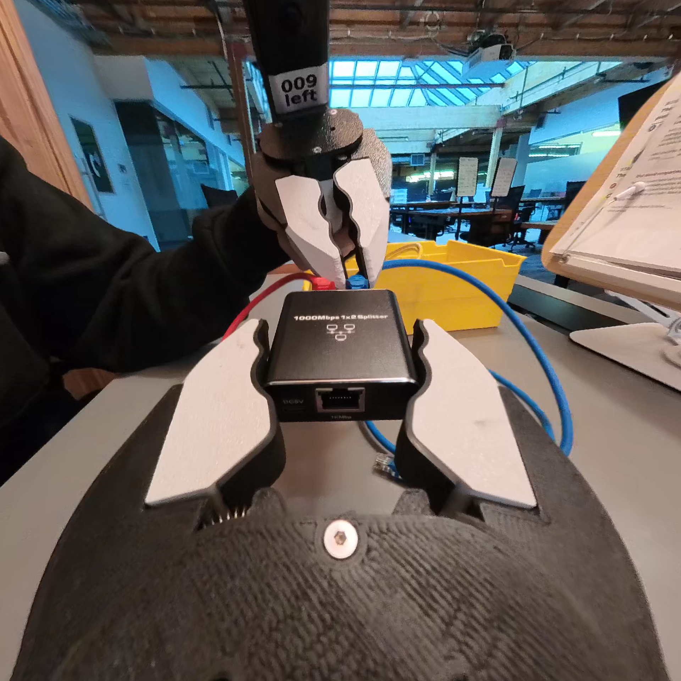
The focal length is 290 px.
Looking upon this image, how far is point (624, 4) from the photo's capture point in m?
4.029

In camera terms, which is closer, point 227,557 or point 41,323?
point 227,557

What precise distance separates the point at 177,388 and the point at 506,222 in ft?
13.336

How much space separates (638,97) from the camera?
1.303m

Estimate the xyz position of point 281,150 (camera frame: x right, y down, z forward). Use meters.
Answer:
(-0.040, -0.128, 0.192)

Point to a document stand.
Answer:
(626, 191)

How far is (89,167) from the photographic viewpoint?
364.6 centimetres

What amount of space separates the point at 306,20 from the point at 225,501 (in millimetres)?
228

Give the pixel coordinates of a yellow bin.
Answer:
(460,287)

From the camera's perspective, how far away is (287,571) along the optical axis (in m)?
0.046

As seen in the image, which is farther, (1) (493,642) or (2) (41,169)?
(2) (41,169)

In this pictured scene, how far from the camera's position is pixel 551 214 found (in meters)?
4.853

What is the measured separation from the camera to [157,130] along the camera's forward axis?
446.8 centimetres

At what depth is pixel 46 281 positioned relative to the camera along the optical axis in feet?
0.943

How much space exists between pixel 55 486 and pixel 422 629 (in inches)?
10.94

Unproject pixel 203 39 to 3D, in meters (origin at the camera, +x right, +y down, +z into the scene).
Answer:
(-1.879, -4.110, 3.906)

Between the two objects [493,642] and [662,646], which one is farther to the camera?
[662,646]

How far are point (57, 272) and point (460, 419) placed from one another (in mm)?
394

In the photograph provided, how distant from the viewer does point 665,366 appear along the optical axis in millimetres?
305

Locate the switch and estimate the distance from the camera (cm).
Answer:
(339,353), 10.4 cm
